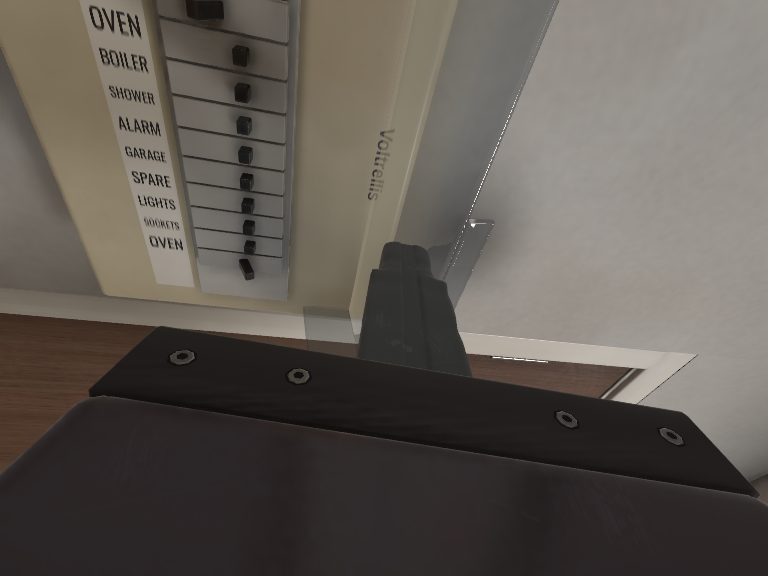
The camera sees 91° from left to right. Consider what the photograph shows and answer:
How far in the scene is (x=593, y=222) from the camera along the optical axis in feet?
1.28

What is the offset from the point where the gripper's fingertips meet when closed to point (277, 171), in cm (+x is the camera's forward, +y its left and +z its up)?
(6.0, 7.8, 6.5)

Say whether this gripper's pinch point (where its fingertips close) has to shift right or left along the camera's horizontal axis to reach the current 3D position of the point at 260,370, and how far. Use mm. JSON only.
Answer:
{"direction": "left", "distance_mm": 31}

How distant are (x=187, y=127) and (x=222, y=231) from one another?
74 mm

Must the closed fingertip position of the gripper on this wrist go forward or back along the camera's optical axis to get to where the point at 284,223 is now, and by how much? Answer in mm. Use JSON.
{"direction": "forward", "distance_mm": 94}

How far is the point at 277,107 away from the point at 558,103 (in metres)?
0.23

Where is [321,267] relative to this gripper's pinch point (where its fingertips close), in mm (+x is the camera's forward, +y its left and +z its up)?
(132, 61, 7)

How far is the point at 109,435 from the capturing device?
0.165 feet

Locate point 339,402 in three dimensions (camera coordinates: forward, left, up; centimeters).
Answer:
(6.4, 0.8, -1.9)

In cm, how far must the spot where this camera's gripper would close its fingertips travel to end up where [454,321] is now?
7.0

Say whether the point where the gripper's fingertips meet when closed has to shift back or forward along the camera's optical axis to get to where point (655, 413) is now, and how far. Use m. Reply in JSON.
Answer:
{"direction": "back", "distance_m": 0.108}

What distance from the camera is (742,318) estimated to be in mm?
510

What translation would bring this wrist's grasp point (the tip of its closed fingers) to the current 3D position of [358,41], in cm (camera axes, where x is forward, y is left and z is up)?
(2.3, 2.3, 12.5)

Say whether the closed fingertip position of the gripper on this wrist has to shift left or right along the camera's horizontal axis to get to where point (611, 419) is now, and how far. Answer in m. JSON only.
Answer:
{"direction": "right", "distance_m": 0.035}

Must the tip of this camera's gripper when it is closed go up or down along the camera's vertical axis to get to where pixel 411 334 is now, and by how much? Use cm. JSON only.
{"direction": "down", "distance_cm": 2.4}

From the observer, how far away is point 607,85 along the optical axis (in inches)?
11.80

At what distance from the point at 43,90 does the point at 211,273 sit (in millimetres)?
147

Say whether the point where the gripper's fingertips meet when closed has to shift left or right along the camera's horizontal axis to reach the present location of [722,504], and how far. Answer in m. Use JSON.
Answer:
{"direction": "right", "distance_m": 0.044}

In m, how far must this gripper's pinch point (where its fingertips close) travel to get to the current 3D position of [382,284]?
0.05

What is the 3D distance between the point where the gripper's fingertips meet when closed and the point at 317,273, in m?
0.15
